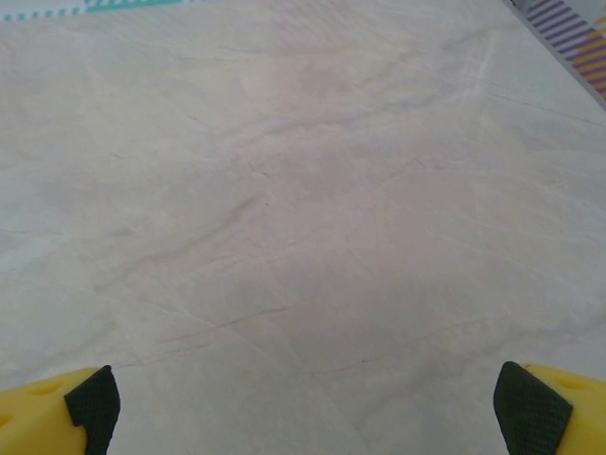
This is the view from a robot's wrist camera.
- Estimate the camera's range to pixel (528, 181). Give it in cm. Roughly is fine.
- 23 cm
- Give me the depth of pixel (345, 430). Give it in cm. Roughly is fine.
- 16 cm
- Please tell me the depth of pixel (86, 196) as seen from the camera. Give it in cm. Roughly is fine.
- 23 cm
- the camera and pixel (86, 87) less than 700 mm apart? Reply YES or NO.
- YES
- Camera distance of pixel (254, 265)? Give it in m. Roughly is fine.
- 0.20 m
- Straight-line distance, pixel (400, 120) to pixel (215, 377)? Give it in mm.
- 195 mm
